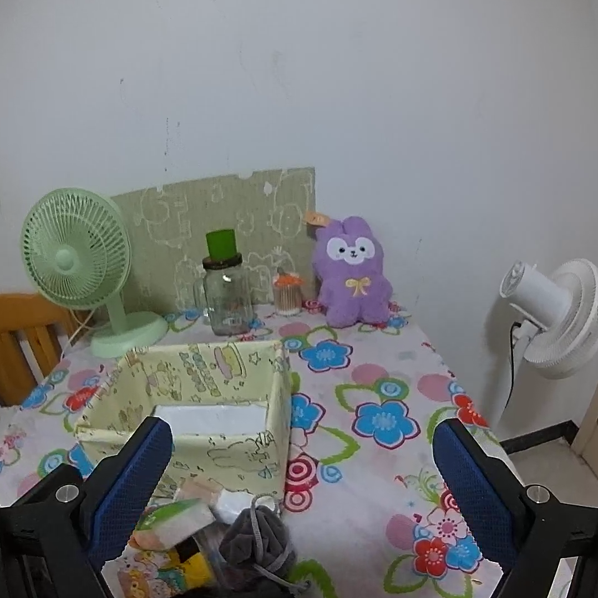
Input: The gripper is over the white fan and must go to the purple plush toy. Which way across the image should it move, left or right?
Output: left
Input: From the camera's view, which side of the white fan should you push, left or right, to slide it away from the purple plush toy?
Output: left
